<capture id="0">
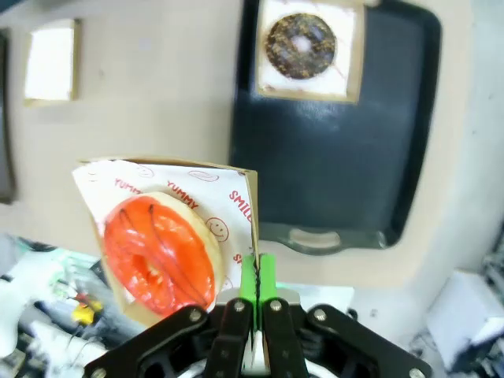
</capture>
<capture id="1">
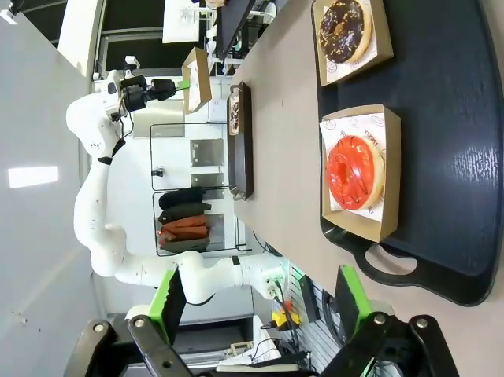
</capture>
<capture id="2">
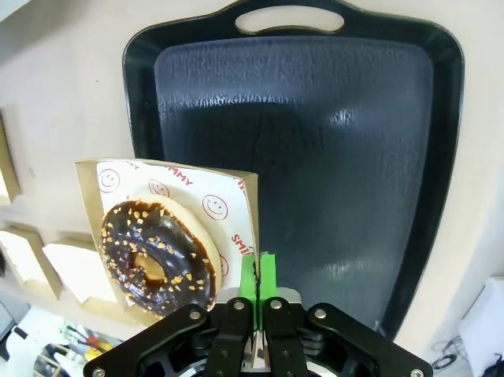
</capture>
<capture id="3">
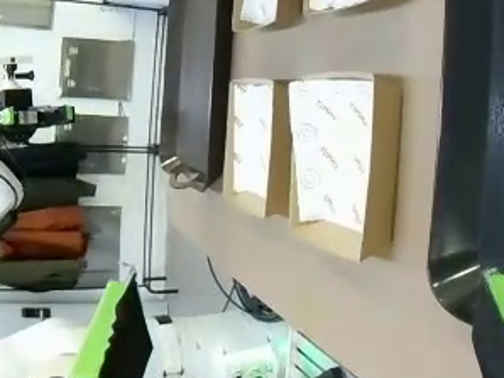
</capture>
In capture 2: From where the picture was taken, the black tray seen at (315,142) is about 9.6 inches away.
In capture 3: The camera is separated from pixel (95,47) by 150.4 inches.
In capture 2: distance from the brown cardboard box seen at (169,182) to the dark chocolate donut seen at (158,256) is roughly 1.7 inches
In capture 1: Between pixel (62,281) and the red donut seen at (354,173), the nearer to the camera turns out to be the red donut seen at (354,173).
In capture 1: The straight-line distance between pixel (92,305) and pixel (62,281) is 36.7 inches.
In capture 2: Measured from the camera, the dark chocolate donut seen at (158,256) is 6.3 inches away.
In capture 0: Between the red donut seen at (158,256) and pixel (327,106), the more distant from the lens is pixel (327,106).
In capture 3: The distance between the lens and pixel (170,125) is 42.2 inches.
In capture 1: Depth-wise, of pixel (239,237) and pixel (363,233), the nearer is pixel (363,233).
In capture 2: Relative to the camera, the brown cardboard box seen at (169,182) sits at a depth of 6.2 inches.
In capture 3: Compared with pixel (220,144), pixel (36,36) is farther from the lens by 109.6 inches.
